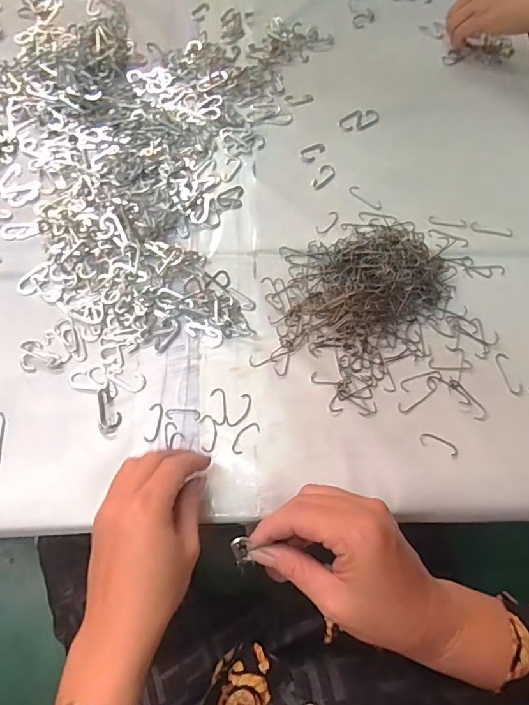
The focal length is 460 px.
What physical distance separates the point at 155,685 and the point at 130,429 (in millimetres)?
253

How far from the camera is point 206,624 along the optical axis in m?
0.48

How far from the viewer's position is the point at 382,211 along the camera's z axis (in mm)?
516

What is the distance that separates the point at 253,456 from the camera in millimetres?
403

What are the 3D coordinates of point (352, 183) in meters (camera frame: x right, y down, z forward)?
(0.100, -0.191, 0.525)

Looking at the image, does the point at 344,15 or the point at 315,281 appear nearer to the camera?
the point at 315,281

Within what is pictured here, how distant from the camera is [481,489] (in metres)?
0.41

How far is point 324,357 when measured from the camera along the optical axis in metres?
0.44

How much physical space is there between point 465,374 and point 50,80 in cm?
56.3

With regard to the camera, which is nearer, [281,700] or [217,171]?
[281,700]

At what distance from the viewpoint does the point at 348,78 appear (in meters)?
0.59

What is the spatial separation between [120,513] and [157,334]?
0.19 m

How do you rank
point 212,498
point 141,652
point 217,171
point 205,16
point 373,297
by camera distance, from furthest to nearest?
point 205,16 > point 217,171 > point 373,297 > point 212,498 > point 141,652

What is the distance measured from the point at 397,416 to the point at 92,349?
288mm

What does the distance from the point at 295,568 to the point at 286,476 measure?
12.8cm

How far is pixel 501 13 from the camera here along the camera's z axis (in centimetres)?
56.5

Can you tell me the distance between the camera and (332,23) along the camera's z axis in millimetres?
631

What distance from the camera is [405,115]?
1.912 ft

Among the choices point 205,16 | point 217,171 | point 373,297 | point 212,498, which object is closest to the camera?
point 212,498

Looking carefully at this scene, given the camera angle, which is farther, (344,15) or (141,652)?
(344,15)

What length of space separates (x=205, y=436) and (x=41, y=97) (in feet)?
1.44

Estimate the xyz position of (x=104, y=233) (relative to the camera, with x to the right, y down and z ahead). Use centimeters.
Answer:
(-16.0, -11.9, 46.1)

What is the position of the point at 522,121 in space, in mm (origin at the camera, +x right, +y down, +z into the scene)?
(317, -283, 572)
